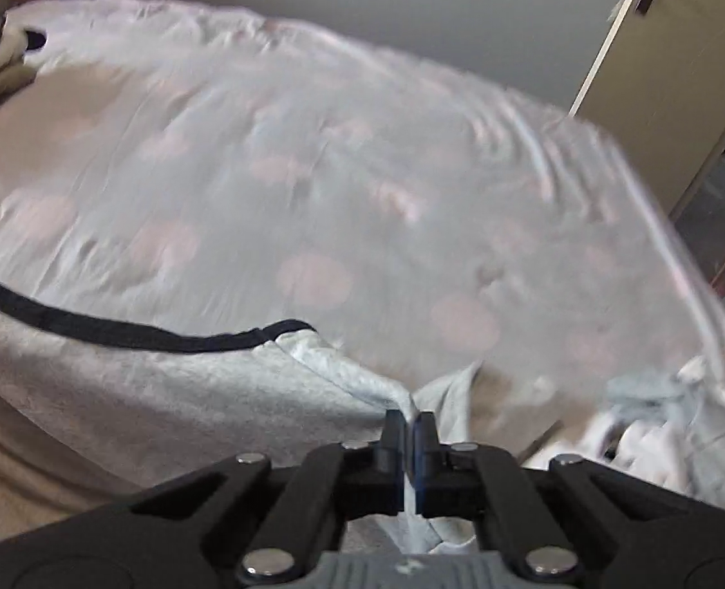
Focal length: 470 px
Which is nearer to the camera, would you say: the spot at pixel (253, 475) or the spot at pixel (596, 392)?
A) the spot at pixel (253, 475) B) the spot at pixel (596, 392)
-> A
Of the spot at pixel (496, 504) and the spot at pixel (416, 375), which lies nearer to the camera?
A) the spot at pixel (496, 504) B) the spot at pixel (416, 375)
-> A
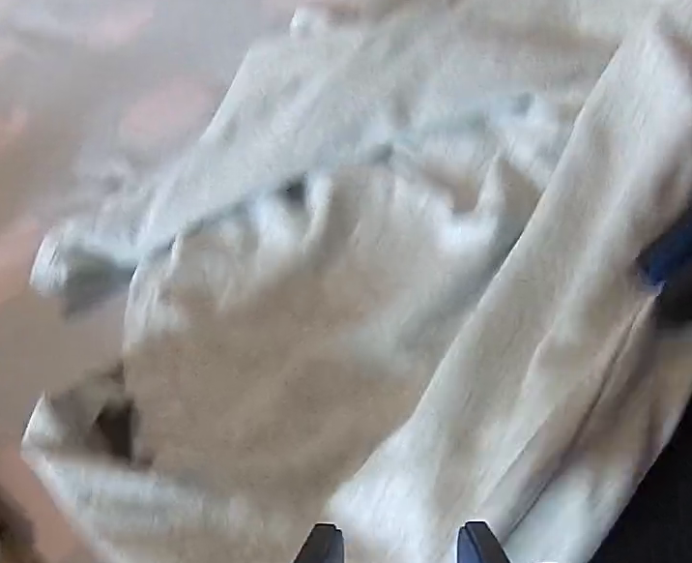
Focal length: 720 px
Which is nearer to the camera, would you say: the spot at pixel (339, 103) or the spot at pixel (91, 61)?
A) the spot at pixel (91, 61) B) the spot at pixel (339, 103)
-> B
Of the spot at pixel (659, 287) and the spot at pixel (368, 529), which lies nearer to the camera?
A) the spot at pixel (368, 529) B) the spot at pixel (659, 287)
-> B
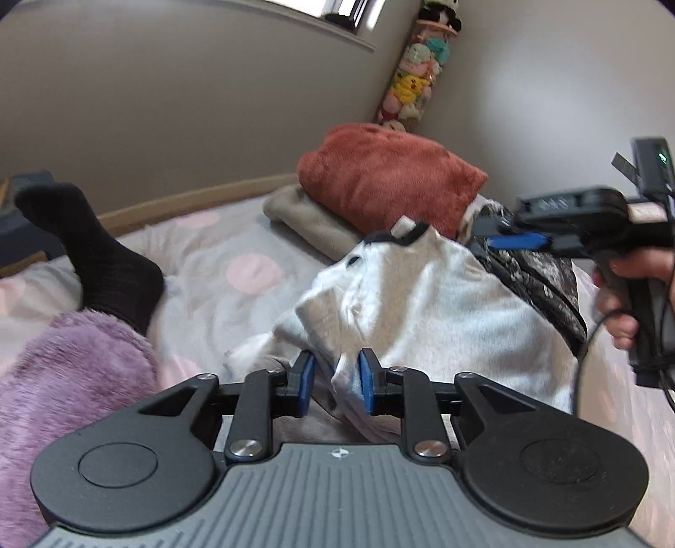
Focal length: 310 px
Which is nearer to the camera, would you say: the spot at pixel (345, 247) or the spot at pixel (345, 121)?
A) the spot at pixel (345, 247) B) the spot at pixel (345, 121)
-> A
Of the spot at pixel (589, 359) and the spot at pixel (588, 132), which lies nearer to the camera?
A) the spot at pixel (588, 132) B) the spot at pixel (589, 359)
-> B
